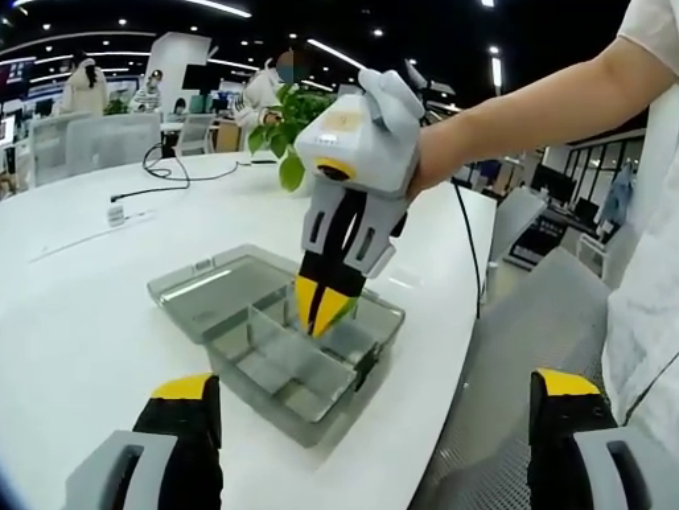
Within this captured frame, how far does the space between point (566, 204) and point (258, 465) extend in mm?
3739

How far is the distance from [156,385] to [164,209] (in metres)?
0.440

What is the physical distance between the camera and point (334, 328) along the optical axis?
12.04 inches

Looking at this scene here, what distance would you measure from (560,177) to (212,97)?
476.0 centimetres

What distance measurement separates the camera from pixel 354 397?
0.228 meters

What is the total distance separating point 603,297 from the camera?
0.169m

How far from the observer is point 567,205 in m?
2.523

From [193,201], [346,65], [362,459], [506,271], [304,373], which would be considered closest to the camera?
[362,459]

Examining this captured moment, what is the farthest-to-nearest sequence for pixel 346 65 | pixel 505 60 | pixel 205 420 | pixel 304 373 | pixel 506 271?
pixel 346 65 → pixel 505 60 → pixel 506 271 → pixel 304 373 → pixel 205 420

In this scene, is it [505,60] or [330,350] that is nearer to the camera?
[330,350]

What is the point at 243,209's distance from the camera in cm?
58.4

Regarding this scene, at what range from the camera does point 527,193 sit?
1.097 m

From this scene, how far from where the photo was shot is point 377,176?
17.5 cm

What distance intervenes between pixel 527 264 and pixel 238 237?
9.982 ft

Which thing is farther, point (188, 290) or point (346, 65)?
point (346, 65)

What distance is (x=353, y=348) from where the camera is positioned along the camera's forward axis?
0.928 feet

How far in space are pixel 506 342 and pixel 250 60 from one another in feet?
20.061

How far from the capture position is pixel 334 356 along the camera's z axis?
0.882ft

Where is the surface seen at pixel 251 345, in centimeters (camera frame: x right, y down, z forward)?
(-8.8, 8.8, 25.5)

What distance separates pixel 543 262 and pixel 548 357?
0.529ft

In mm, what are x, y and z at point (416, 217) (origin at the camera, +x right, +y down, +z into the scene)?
(223, -110, 781)

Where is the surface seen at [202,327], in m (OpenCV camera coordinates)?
(-0.127, 0.065, 0.229)
